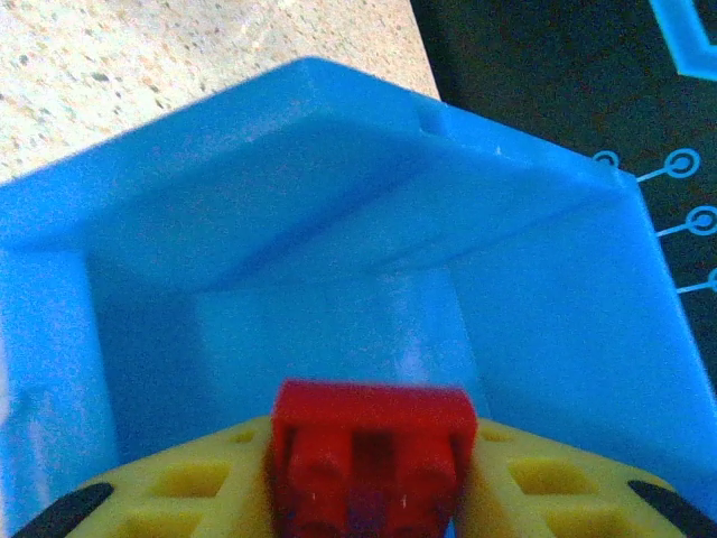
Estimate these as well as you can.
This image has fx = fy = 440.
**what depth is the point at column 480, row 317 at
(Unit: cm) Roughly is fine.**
26 centimeters.

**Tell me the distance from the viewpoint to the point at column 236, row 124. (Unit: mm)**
70 millimeters.

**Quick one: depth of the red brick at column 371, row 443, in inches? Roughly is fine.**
3 inches.

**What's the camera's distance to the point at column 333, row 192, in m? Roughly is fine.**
0.10 meters.

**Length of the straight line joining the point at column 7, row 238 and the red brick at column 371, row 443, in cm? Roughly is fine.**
7 centimeters.

